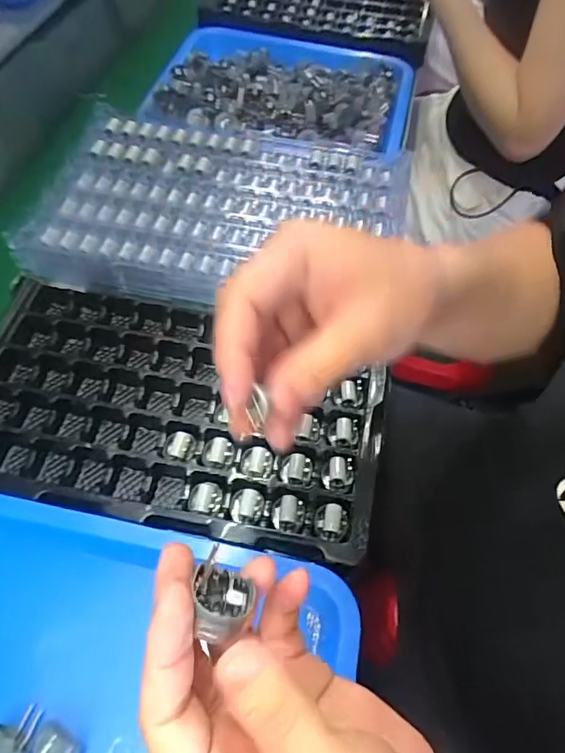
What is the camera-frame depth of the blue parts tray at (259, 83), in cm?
64.1
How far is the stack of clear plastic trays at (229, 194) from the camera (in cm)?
50.2
